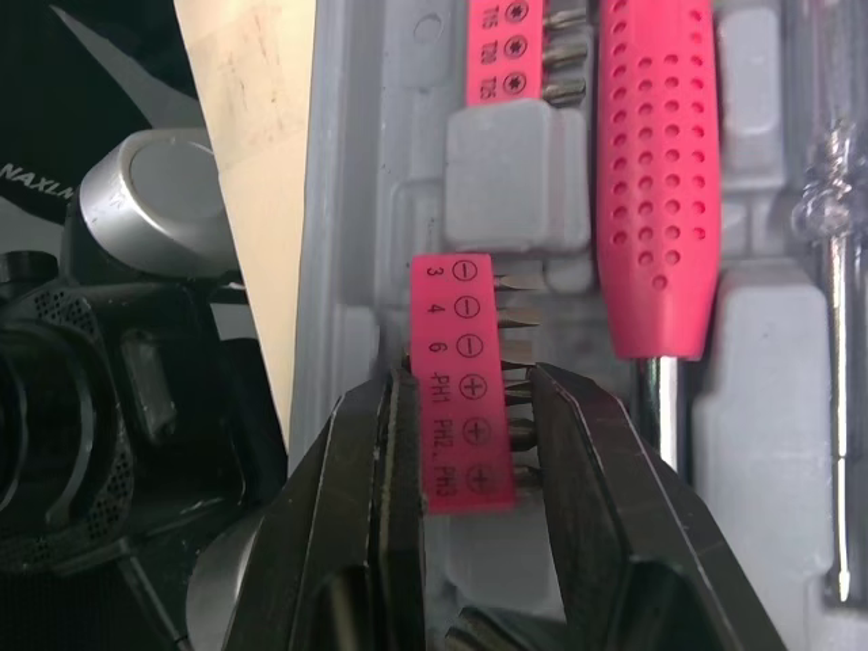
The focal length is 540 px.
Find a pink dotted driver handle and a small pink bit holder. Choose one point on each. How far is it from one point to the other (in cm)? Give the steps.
Pink dotted driver handle: pixel (658, 176), depth ≈ 9.8 cm
Small pink bit holder: pixel (456, 341), depth ≈ 9.7 cm
Gap across the image ≈ 4.8 cm
Depth gap = 9.8 - 9.7 = 0.1 cm
Distance = √(gap across the image² + depth gap²) = √(4.8² + 0.1²) = 4.8 cm
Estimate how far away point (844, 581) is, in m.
0.089
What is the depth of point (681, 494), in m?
0.063
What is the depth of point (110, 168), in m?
0.291
